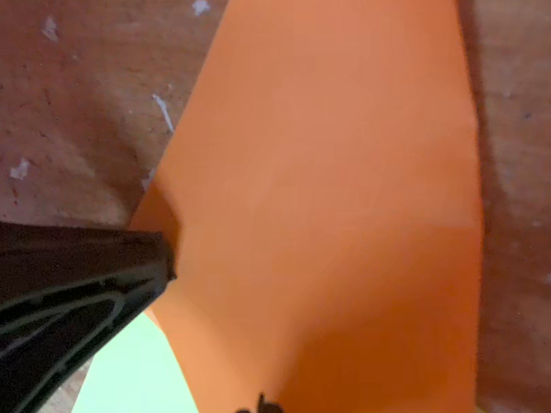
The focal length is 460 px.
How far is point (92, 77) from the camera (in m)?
0.129
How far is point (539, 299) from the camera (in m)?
0.089
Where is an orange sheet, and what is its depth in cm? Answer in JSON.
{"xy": [315, 200], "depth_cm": 10.4}
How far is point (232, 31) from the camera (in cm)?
10.7
